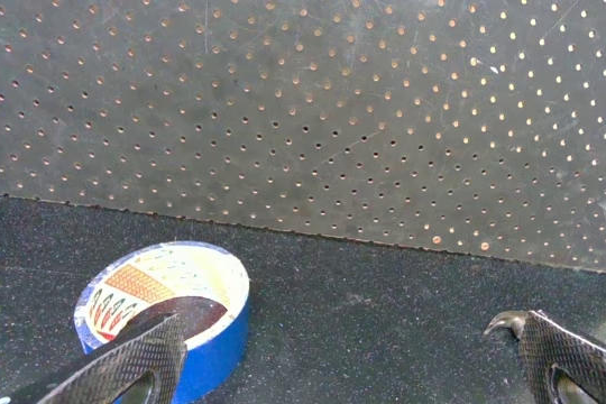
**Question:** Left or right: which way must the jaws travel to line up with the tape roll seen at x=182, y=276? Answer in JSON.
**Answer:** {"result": "left"}

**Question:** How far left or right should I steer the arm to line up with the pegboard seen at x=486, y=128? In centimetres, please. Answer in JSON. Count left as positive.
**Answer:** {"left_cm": -11.3}

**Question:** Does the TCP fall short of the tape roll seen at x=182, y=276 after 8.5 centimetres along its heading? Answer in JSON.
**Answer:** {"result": true}

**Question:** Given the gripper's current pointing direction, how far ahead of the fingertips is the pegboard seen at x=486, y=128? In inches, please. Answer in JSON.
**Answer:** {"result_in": 9.8}

